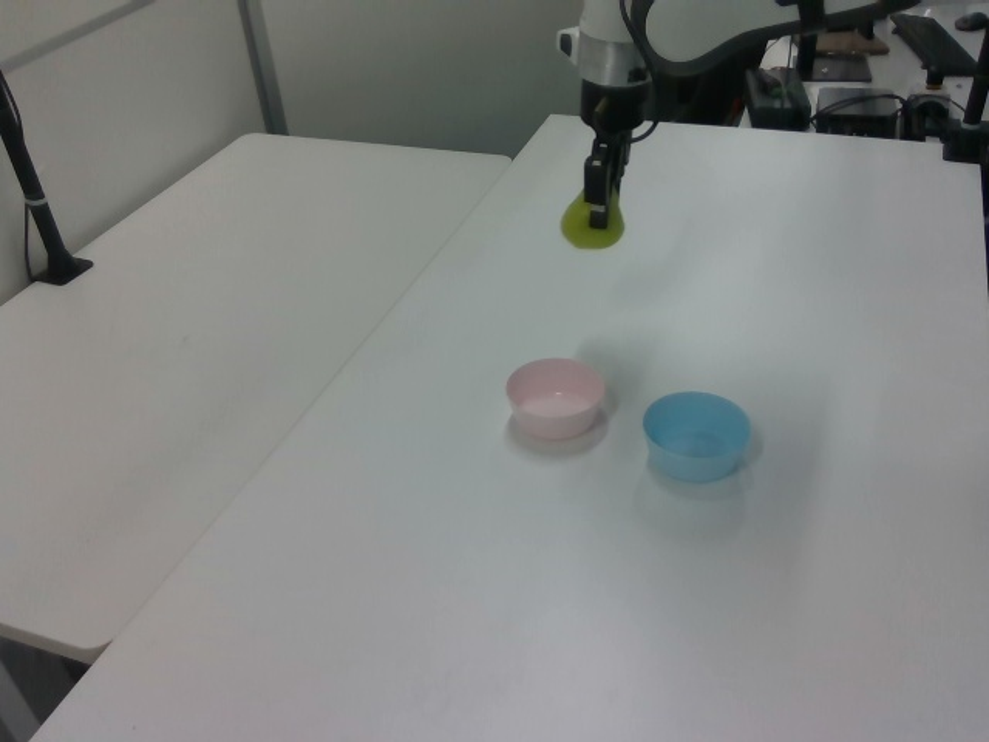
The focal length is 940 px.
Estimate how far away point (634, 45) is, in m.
0.975
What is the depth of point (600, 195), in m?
1.080
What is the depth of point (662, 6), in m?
0.850
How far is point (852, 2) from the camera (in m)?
0.811
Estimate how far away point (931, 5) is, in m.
0.822
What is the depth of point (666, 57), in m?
0.875
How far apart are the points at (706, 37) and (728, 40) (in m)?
0.020
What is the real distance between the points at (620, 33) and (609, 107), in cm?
8.4
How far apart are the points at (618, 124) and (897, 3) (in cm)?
31.4
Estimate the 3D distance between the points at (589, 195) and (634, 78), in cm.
14.2
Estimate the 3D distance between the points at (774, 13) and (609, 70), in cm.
20.5
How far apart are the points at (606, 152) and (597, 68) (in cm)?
9.5
